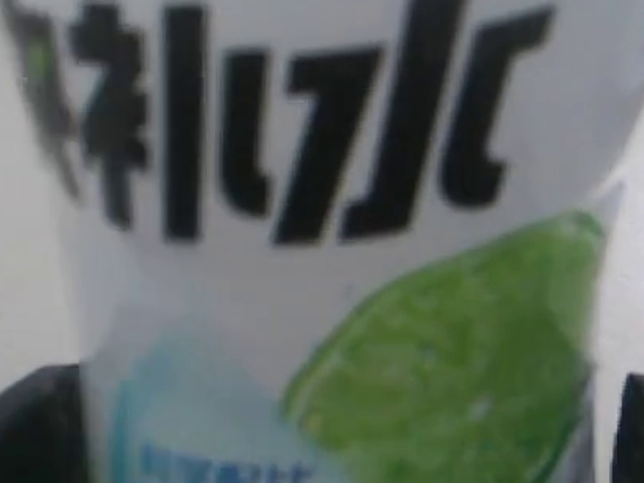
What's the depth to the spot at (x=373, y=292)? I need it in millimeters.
It's about 58 mm away.
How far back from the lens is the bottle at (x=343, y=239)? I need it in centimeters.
5.5 cm.
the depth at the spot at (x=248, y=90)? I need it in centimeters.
4.8 cm, roughly.
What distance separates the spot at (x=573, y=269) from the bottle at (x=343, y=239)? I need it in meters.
That's roughly 0.024 m.
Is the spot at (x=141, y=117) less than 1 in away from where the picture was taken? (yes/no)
no
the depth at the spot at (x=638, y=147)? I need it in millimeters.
The depth is 231 mm.
